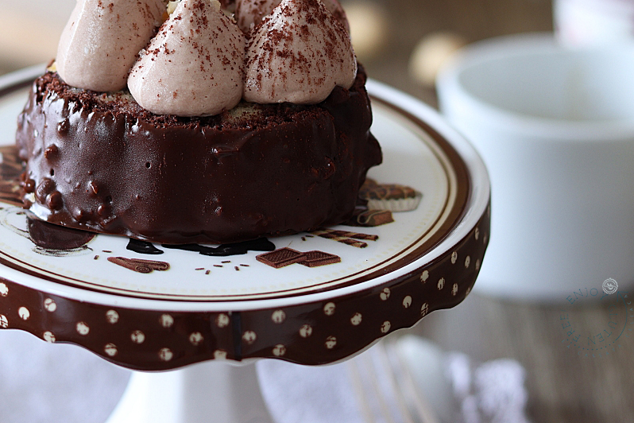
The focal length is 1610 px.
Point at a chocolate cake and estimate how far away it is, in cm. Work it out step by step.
Pixel: (199, 102)
Endpoints: (15, 139), (364, 73)
Size in the image = √((364 - 15)² + (139 - 73)²) = 355 px
True size ≈ 7.4 cm
Depth = focal length × true size / size in the image = 1610 × 7.4 / 355 = 33.6 cm
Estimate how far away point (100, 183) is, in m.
0.336
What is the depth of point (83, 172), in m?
0.337
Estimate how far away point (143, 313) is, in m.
0.313
